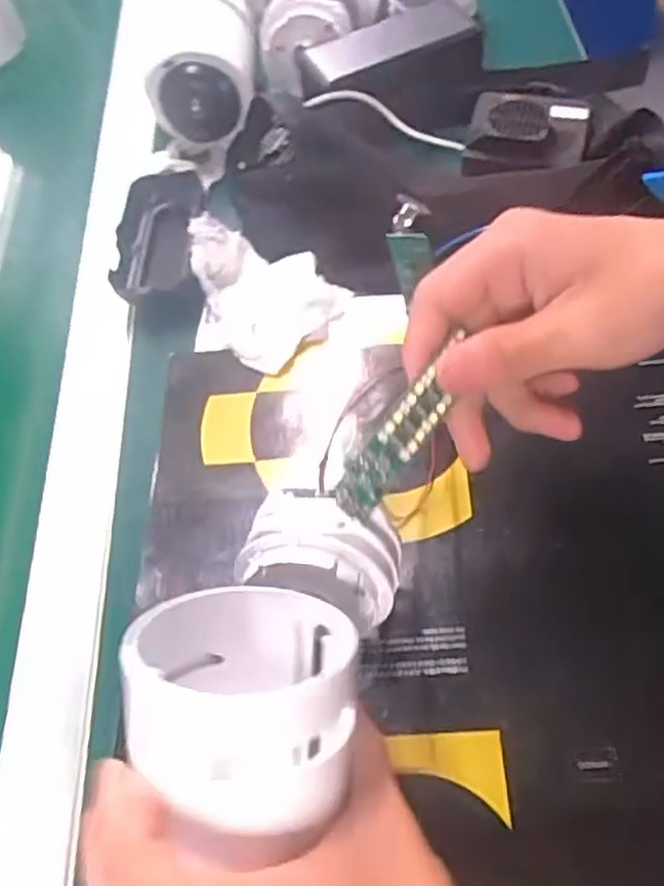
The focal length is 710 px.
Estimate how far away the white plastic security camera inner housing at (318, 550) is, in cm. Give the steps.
Edges: (253, 523), (400, 585)
True size ≈ 7.3 cm
Apparent size = √((400 - 253)² + (585 - 523)²) = 160 px
Depth = focal length × true size / apparent size = 710 × 7.3 / 160 = 32.4 cm
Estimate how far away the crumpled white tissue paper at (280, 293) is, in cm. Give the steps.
Edges: (190, 220), (314, 340)
True size ≈ 10.5 cm
Apparent size = √((314 - 190)² + (340 - 220)²) = 173 px
Depth = focal length × true size / apparent size = 710 × 10.5 / 173 = 43.1 cm
